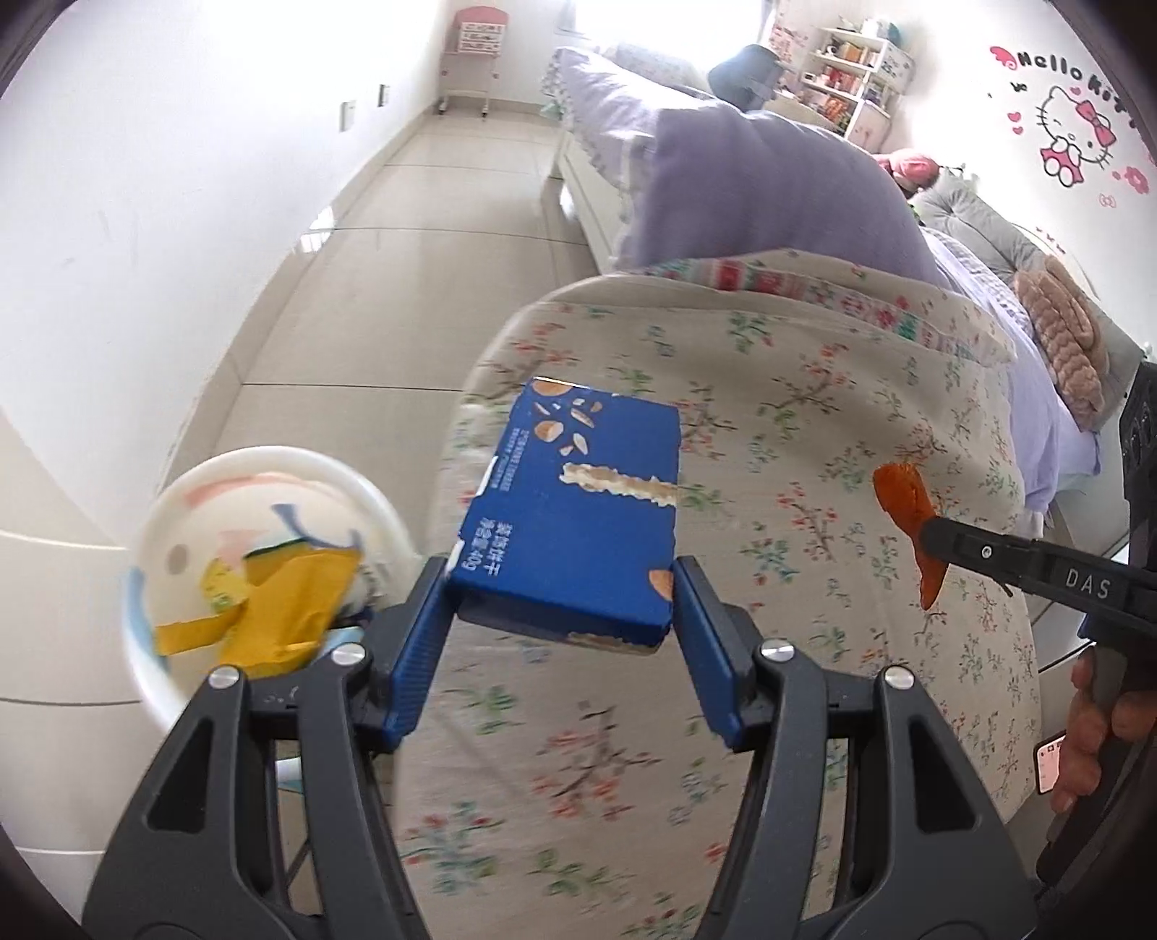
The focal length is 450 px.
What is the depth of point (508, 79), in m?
2.01
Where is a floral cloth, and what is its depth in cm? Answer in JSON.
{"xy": [568, 791], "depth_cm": 14.9}
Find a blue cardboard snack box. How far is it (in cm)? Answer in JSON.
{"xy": [564, 553], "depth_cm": 11.1}
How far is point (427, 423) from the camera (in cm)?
65.1
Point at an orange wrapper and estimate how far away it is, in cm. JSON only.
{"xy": [902, 494], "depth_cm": 16.3}
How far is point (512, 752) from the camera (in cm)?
15.5
